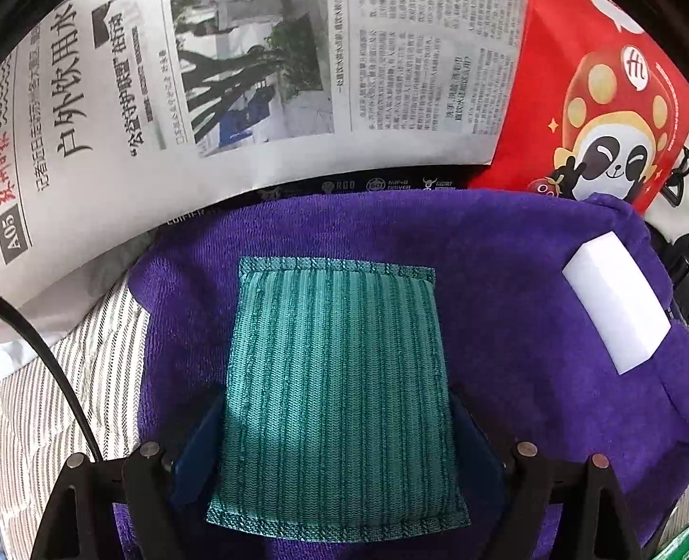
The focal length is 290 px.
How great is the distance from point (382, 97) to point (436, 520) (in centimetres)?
16.9

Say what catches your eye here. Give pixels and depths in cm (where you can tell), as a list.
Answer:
- purple towel (507, 284): 14.4 cm
- white sponge block (619, 303)

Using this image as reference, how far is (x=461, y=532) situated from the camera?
0.249 feet

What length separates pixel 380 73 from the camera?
4.00 inches

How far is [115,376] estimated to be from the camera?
12.1 centimetres

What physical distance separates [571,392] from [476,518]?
0.272 ft

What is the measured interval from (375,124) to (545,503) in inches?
5.88

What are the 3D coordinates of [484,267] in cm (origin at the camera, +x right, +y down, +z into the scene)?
(7.7, -0.8, 14.8)

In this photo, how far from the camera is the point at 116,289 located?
15.2 cm

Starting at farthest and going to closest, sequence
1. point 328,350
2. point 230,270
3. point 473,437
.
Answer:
point 230,270, point 328,350, point 473,437

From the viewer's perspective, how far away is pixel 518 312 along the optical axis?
136mm

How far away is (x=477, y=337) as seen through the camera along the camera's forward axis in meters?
0.129

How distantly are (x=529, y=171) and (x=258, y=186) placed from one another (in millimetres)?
160

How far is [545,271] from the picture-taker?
0.492 feet

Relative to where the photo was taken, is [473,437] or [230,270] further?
[230,270]

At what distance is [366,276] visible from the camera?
12.4 centimetres

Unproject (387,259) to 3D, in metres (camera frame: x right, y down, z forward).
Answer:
(0.021, -0.010, 0.143)

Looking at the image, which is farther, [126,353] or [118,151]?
[126,353]
